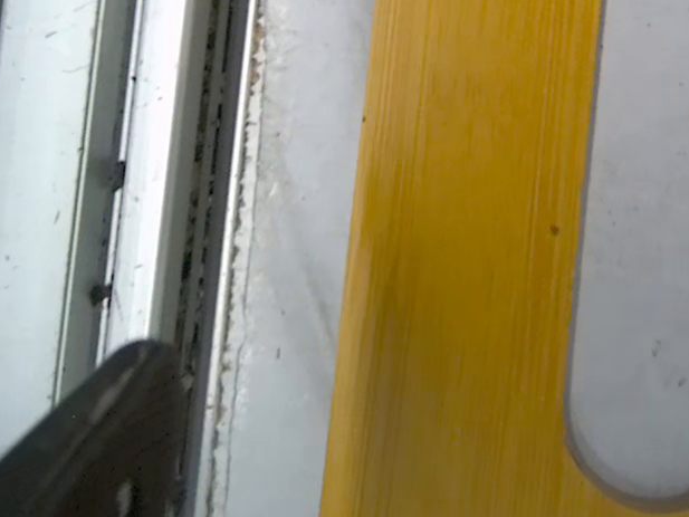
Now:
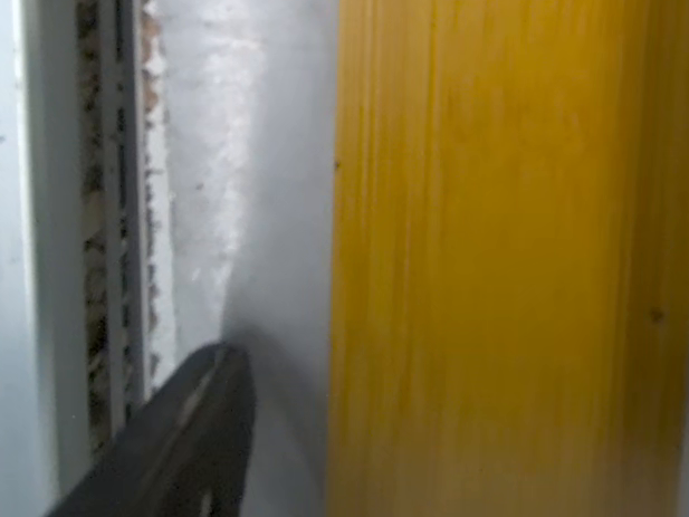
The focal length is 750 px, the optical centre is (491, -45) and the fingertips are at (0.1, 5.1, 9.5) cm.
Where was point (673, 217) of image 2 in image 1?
[565, 166]
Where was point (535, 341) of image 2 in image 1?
[478, 243]
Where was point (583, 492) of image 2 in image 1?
[505, 356]
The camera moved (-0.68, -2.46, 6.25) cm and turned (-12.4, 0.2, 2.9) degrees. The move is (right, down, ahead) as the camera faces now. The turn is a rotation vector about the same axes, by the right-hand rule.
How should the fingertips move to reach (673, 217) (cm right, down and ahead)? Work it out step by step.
Same point in image 1: (565, 166)
Lens distortion: small
With the camera's turn undone = (565, 166) rotated by (12.4, -0.2, -2.9) degrees = (566, -5)
Shift in y = -5 - 217 = -222 px
Pixels from centre = -5 - (-45) = 40 px
Depth = (focal length * move down - pixels from centre * move ahead) / shift = (750 * (-2.46) - 40 * 6.25) / (-222) = (-1845 - 250) / (-222) = -2095 / (-222) = 9.4 cm
Right of the camera ~ 2.3 cm
Down from the camera ~ 3.1 cm
From the fingertips = (right, down, depth) - fingertips = (2.3, 3.1, 9.4) - (0.1, 5.1, 9.5) = (2.2, -2.0, -0.1) cm
Is that point where the fingertips would close? no
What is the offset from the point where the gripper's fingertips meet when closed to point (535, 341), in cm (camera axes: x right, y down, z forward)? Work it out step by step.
Same point in image 1: (478, 243)
Lens distortion: small
With the camera's turn undone = (478, 243) rotated by (12.4, -0.2, -2.9) degrees = (486, 69)
Shift in y = 69 - 341 = -272 px
Pixels from centre = 69 - (-45) = 114 px
Depth = (focal length * move down - pixels from centre * move ahead) / shift = (750 * (-2.46) - 114 * 6.25) / (-272) = (-1845 - 712.5) / (-272) = -2557.5 / (-272) = 9.4 cm
Right of the camera ~ 0.6 cm
Down from the camera ~ 4.5 cm
From the fingertips = (right, down, depth) - fingertips = (0.6, 4.5, 9.4) - (0.1, 5.1, 9.5) = (0.5, -0.6, -0.1) cm
Is that point where the fingertips would close? yes
